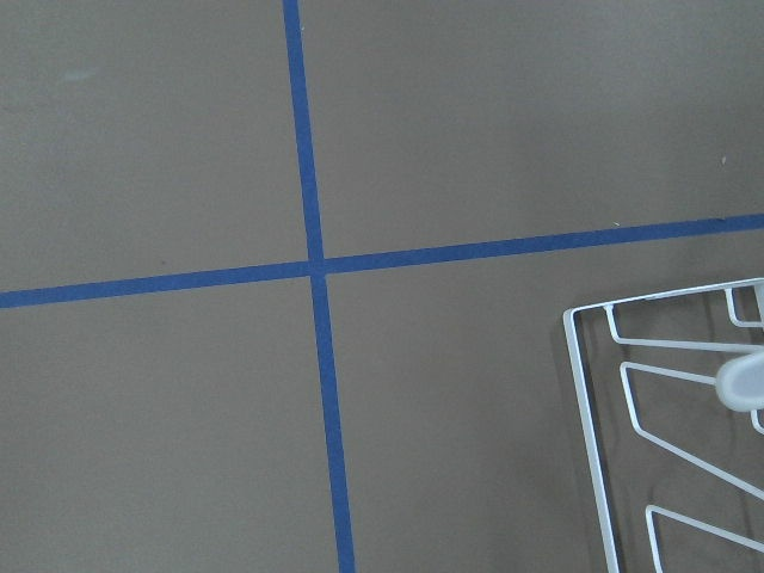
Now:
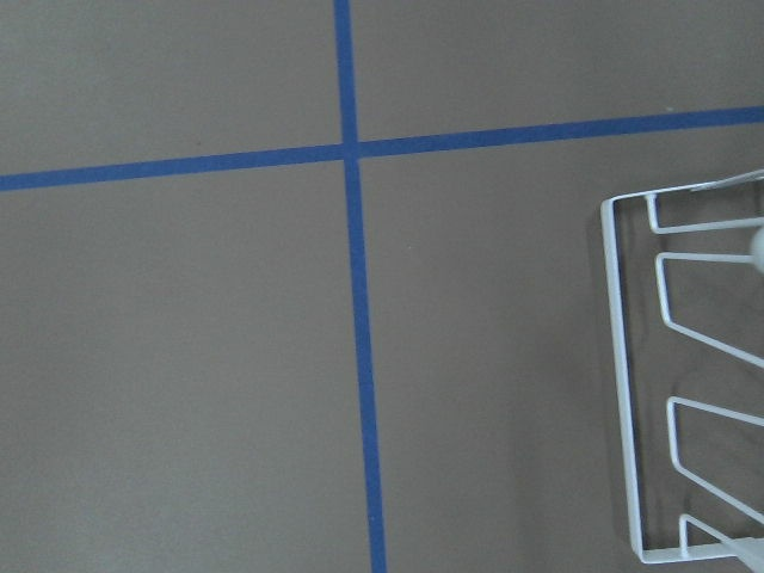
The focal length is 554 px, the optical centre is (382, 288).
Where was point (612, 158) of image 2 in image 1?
[570, 270]
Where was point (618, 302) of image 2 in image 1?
[588, 411]
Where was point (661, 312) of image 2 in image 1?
[630, 419]
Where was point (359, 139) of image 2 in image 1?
[325, 256]
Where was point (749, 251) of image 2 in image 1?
[705, 355]
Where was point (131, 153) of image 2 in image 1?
[92, 273]
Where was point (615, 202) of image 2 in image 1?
[576, 312]
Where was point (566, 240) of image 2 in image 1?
[532, 350]
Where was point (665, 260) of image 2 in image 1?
[629, 369]
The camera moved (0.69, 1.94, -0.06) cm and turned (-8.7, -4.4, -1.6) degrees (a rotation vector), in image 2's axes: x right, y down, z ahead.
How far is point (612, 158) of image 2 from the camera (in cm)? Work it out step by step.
In image 1: (570, 270)
Lens distortion: small
Without the rotation = (570, 270) rotated by (8.7, 4.4, 1.6) degrees = (624, 189)
Disparity in y = 189 − 158 = 31 px
Pixels from centre = 189 − 288 = -99 px
Depth = (focal length × move down − pixels from centre × move ahead) / disparity = (554 × 1.94 − (-99) × (-0.06)) / 31 = (1074.76 − 5.94) / 31 = 1068.82 / 31 = 34.5 cm
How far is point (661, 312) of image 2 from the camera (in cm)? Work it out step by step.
In image 1: (630, 419)
Lens distortion: small
Without the rotation = (630, 419) rotated by (8.7, 4.4, 1.6) degrees = (673, 343)
Disparity in y = 343 − 312 = 31 px
Pixels from centre = 343 − 288 = 55 px
Depth = (focal length × move down − pixels from centre × move ahead) / disparity = (554 × 1.94 − 55 × (-0.06)) / 31 = (1074.76 − (-3.3)) / 31 = 1078.06 / 31 = 34.8 cm
